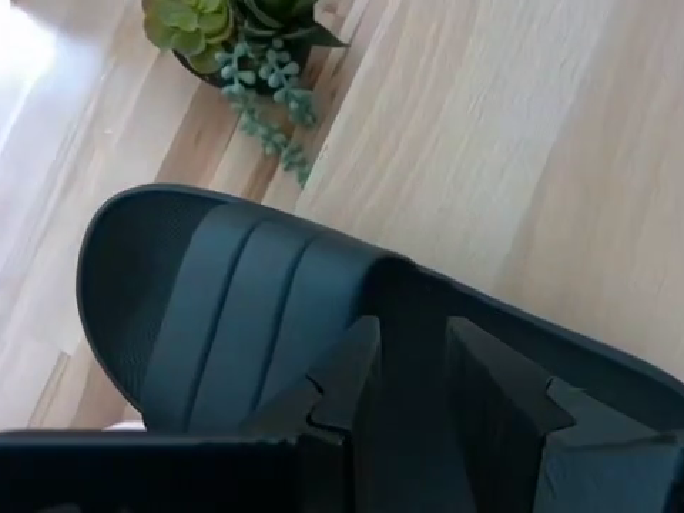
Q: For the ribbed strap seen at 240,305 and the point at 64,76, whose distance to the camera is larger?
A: The point at 64,76.
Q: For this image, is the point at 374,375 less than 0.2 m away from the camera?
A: Yes.
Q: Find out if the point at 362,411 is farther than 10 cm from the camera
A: No.
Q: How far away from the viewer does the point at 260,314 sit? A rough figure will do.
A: 14 cm.
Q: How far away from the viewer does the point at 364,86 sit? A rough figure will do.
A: 21 cm.
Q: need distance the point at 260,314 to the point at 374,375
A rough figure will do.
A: 6 cm.
